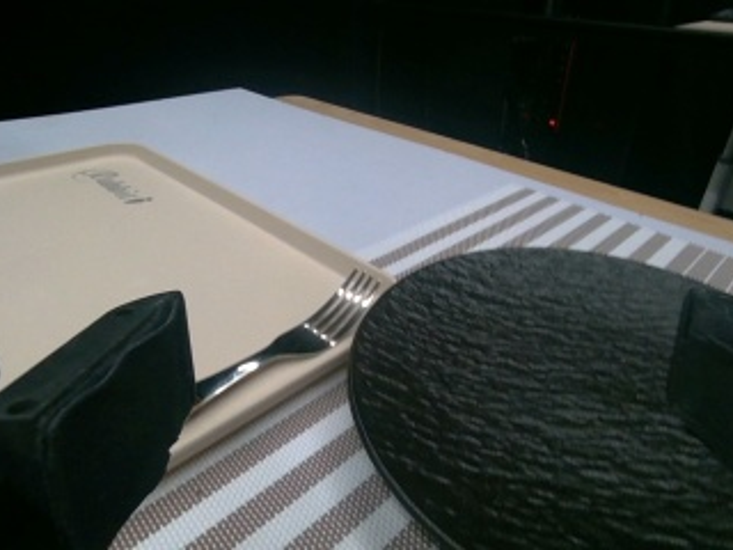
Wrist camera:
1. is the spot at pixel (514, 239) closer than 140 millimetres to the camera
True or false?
False.
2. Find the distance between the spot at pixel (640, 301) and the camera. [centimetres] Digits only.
25.5
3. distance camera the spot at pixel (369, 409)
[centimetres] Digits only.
18.5
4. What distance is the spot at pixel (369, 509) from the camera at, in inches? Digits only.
6.8
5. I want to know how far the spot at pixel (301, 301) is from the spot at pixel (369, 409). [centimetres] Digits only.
10.5
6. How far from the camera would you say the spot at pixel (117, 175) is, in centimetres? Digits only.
43.7
